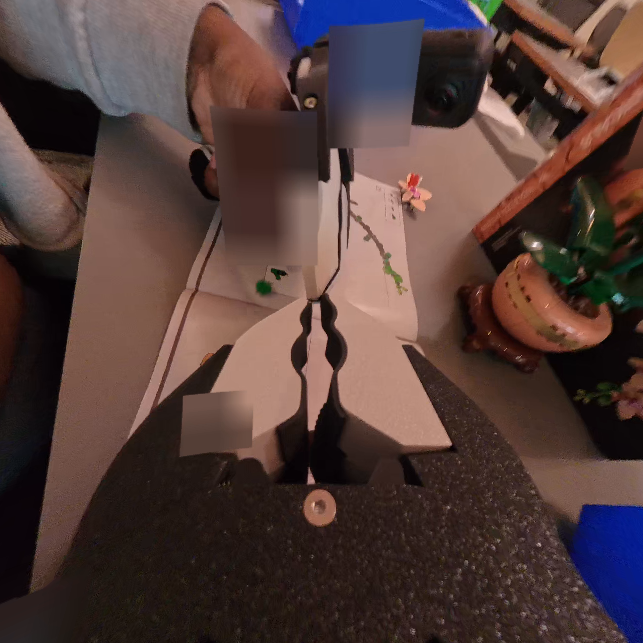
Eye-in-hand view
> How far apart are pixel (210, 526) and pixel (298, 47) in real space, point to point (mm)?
526 millimetres
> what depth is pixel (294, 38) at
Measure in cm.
38.0 centimetres
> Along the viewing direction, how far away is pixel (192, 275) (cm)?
18.2 centimetres
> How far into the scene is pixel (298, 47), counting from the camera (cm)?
37.2 centimetres
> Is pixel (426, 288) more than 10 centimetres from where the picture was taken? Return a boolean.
True
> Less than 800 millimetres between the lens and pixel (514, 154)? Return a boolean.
True
